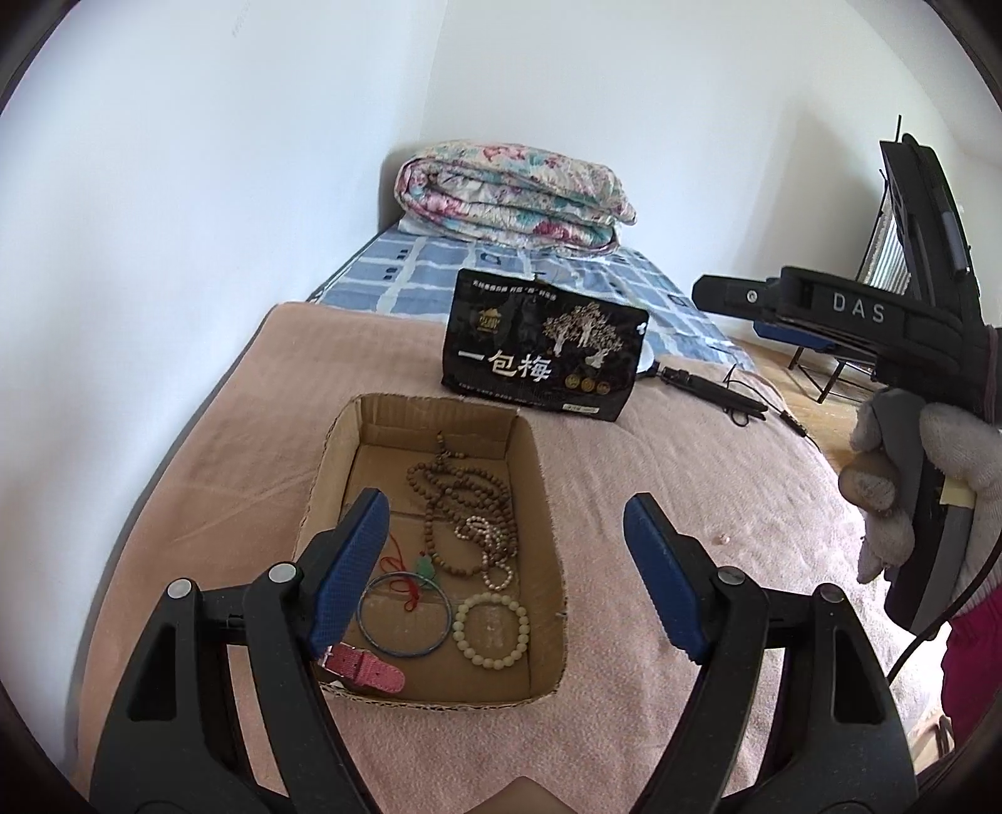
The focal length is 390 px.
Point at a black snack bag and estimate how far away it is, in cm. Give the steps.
Position in the image: (530, 343)
Edges: (447, 327), (637, 363)
Size in the image = √((637 - 447)² + (363 - 327)²) = 193 px
Real size ≈ 23.5 cm
Depth = focal length × real size / size in the image = 390 × 23.5 / 193 = 47.5 cm
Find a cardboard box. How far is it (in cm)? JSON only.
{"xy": [381, 433], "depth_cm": 37.0}
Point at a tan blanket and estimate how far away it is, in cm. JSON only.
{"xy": [227, 504], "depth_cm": 27.7}
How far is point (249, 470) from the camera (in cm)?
31.4
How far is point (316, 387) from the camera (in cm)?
43.2
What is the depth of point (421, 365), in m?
0.515
